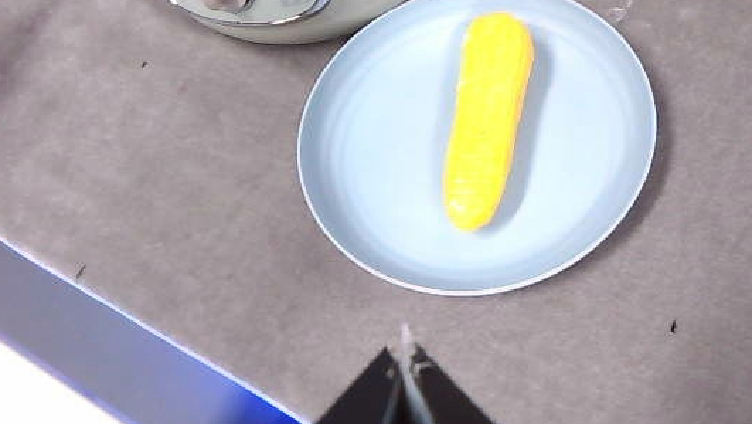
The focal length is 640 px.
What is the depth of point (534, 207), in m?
0.353
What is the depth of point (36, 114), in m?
0.466
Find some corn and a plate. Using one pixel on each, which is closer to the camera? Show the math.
Corn: at (497, 47), depth ≈ 35.4 cm
Plate: at (378, 111), depth ≈ 39.9 cm
Comparison: 35.4 < 39.9
Answer: corn
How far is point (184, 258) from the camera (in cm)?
39.3
